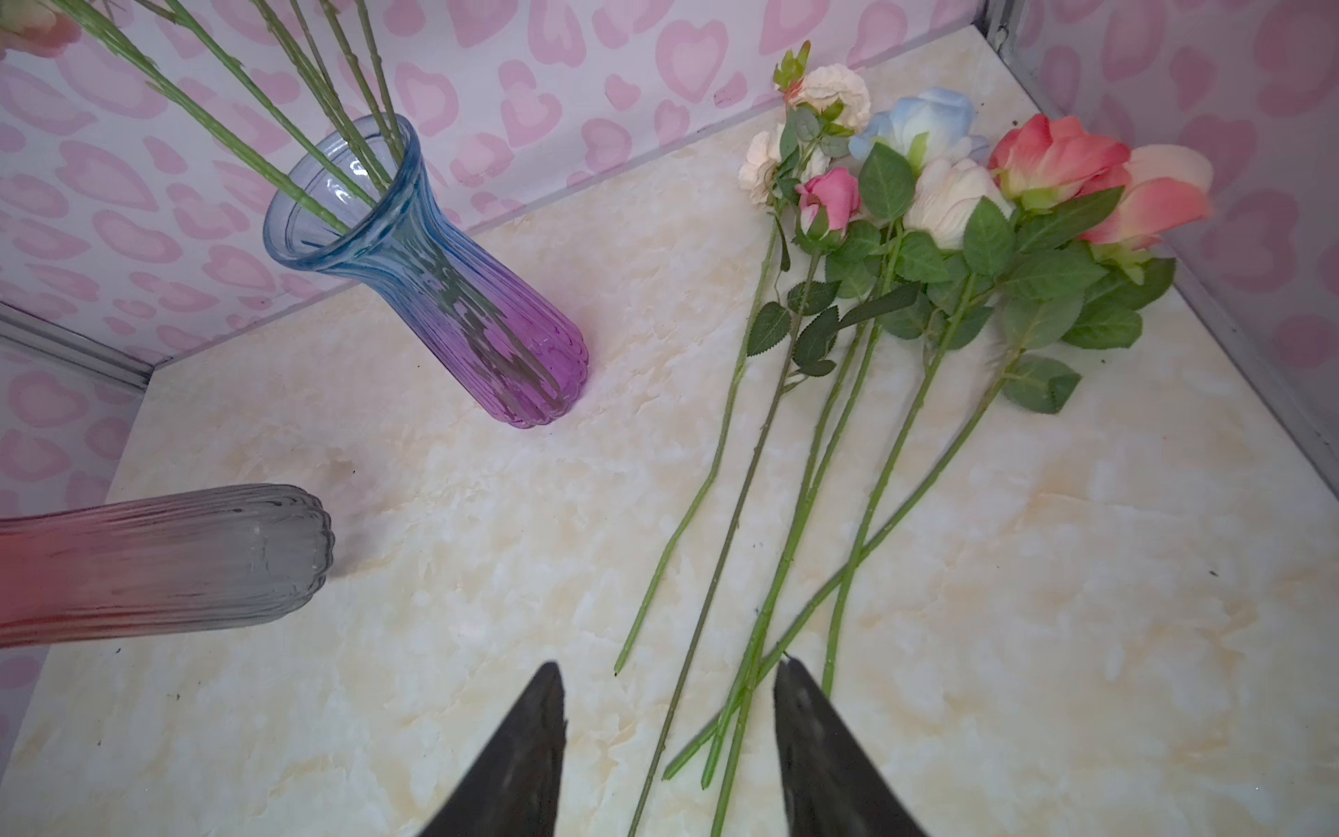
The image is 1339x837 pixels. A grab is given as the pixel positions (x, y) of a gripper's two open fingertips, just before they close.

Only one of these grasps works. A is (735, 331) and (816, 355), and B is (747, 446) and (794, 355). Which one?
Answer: A

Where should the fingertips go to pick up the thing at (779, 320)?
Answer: [[746, 387], [793, 303]]

